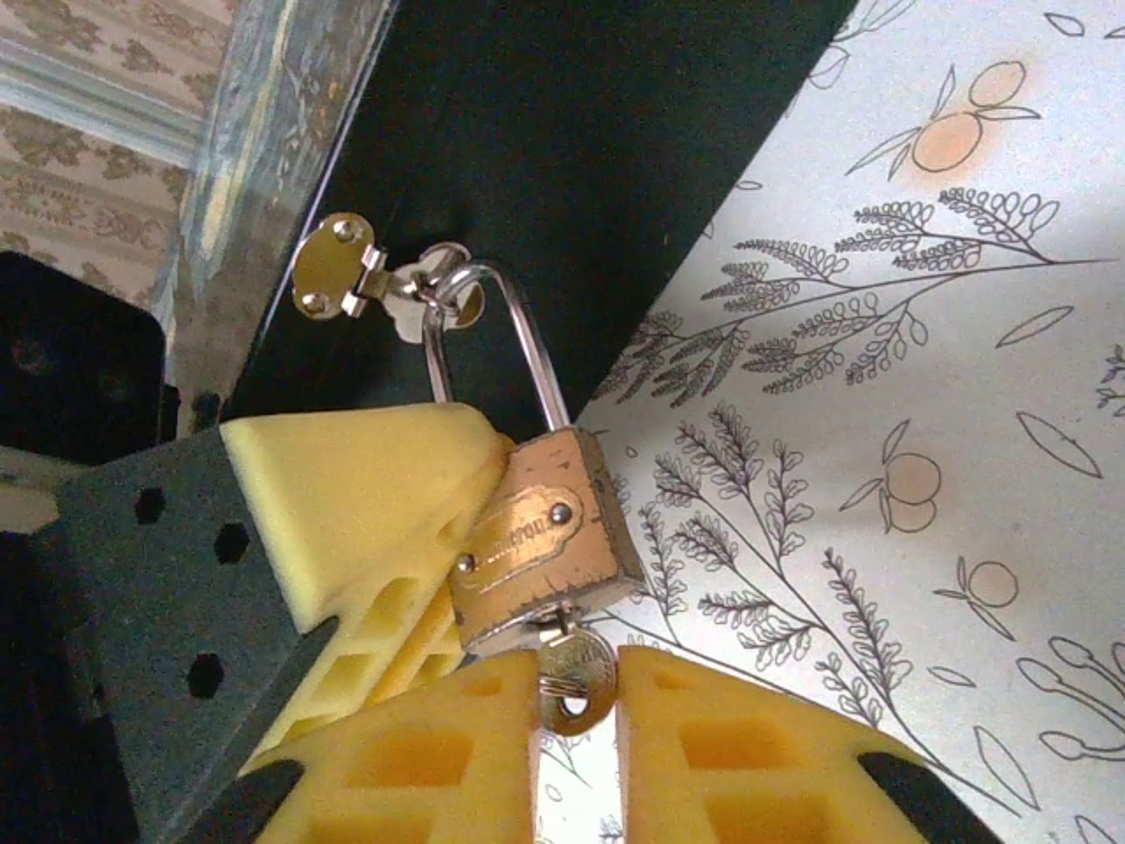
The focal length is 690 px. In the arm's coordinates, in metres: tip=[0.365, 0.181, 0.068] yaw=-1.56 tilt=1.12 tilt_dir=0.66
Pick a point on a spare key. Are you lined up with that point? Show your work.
Spare key: pixel (600, 665)
Spot straight below the gripper: (583, 682)
Error right in the picture ≈ 0.001 m
Error up in the picture ≈ 0.003 m
Picture right, in the arm's axes = (cos(yaw), sin(yaw)) = (cos(-1.56), sin(-1.56)) = (0.011, -1.000)
Picture up, in the arm's axes = (-sin(yaw), cos(yaw)) = (1.000, 0.011)
Move = error right × picture right + error up × picture up = 0.001 × (0.011, -1.000) + 0.003 × (1.000, 0.011) = (0.003, -0.001) m
Target = tip + move = (0.365, 0.181) + (0.003, -0.001) = (0.368, 0.180) m
Distance to move = √(0.003² + (-0.001)²) = 0.003 m
Lined up (within 0.02 m)? 0.003 < 0.02, so yes
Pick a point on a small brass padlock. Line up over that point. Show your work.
Small brass padlock: pixel (535, 537)
Spot straight below the gripper: (583, 682)
Error right in the picture ≈ -0.004 m
Error up in the picture ≈ 0.021 m
Picture right, in the arm's axes = (cos(yaw), sin(yaw)) = (cos(-1.56), sin(-1.56)) = (0.011, -1.000)
Picture up, in the arm's axes = (-sin(yaw), cos(yaw)) = (1.000, 0.011)
Move = error right × picture right + error up × picture up = -0.004 × (0.011, -1.000) + 0.021 × (1.000, 0.011) = (0.021, 0.004) m
Target = tip + move = (0.365, 0.181) + (0.021, 0.004) = (0.386, 0.185) m
Distance to move = √(0.021² + 0.004²) = 0.021 m
Lined up before moving (within 0.02 m)? 0.021 ≥ 0.02, so no
